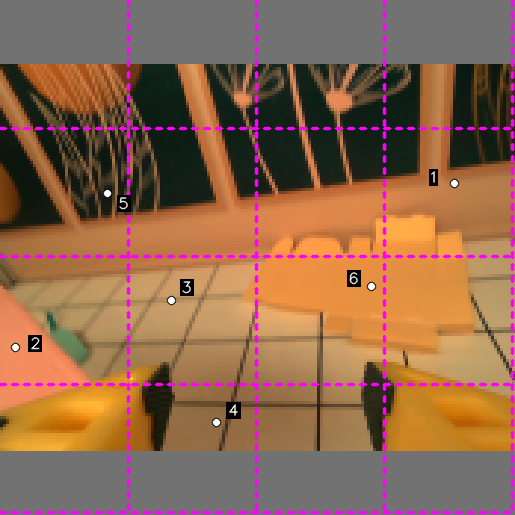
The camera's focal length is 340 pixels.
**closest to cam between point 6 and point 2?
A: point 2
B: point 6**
A: point 2

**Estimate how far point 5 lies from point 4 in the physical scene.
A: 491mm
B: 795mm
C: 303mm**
A: 491mm

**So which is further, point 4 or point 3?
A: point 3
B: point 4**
A: point 3

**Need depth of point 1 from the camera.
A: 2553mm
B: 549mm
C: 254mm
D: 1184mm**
B: 549mm

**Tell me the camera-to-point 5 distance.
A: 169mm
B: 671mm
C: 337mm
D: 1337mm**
B: 671mm

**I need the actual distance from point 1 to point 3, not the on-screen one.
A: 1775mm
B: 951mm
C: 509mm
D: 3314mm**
C: 509mm

